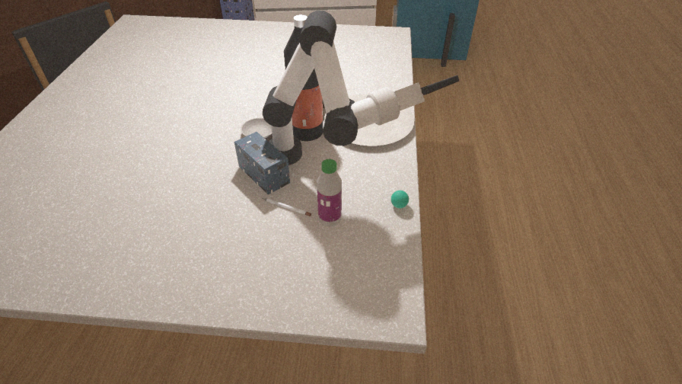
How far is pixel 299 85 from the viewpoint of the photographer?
0.966 metres

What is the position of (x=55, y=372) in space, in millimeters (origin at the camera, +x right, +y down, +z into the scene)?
(-1073, 677, 1678)

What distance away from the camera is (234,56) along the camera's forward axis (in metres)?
1.507

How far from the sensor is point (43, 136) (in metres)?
1.184

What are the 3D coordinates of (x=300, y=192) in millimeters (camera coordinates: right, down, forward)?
(-95, 1, 1040)

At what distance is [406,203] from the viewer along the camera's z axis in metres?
0.983

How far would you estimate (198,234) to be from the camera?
37.26 inches

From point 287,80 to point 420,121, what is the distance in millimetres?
2003

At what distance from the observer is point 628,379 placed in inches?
65.90

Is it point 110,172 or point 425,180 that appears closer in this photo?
point 110,172

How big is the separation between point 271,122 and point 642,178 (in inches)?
92.24

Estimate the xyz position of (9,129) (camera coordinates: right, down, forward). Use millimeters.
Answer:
(-896, -168, 1205)

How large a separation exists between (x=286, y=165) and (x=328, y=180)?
0.571ft

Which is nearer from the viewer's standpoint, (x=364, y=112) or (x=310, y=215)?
(x=364, y=112)

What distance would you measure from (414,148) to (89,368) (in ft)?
4.863

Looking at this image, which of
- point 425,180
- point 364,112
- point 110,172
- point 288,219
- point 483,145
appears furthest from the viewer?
point 483,145

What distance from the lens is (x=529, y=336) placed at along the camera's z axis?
1.795 metres

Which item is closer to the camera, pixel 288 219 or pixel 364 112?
pixel 364 112

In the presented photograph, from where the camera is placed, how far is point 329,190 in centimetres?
88.9

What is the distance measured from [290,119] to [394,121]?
0.349 m

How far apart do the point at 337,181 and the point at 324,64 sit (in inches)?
9.08

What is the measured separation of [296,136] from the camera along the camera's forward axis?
117.8 cm

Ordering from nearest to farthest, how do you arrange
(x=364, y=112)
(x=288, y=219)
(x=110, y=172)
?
(x=364, y=112), (x=288, y=219), (x=110, y=172)
